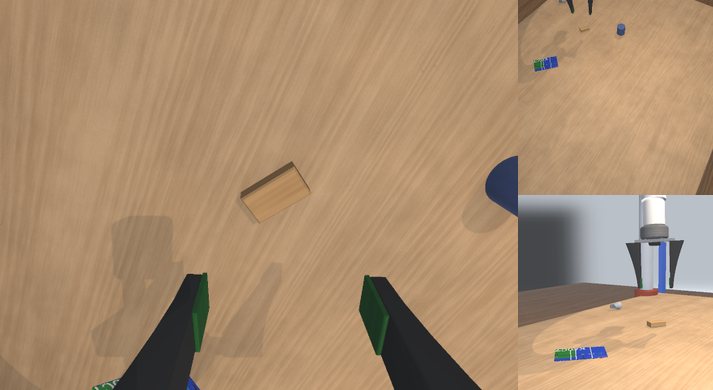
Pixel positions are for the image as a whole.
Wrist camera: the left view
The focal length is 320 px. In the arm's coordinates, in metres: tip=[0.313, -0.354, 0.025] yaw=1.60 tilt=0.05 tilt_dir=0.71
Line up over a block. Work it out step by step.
Block: at (275, 192)
Going straight down, the gripper lands at: (273, 204)
Offset right in the picture ≈ 0.001 m
Offset up in the picture ≈ 0.008 m
Picture right, in the arm's axes = (cos(yaw), sin(yaw)) = (cos(1.60), sin(1.60)) = (-0.029, 1.000)
Picture up, in the arm's axes = (-sin(yaw), cos(yaw)) = (-1.000, -0.029)
Move = offset right × picture right + offset up × picture up = 0.001 × (-0.029, 1.000) + 0.008 × (-1.000, -0.029) = (-0.008, 0.001) m
Goal = tip + move = (0.313, -0.354) + (-0.008, 0.001) = (0.305, -0.353) m
Distance to move = √((-0.008)² + 0.001²) = 0.008 m
Lined up before the move (within 0.02 m)? 0.008 < 0.02, so yes
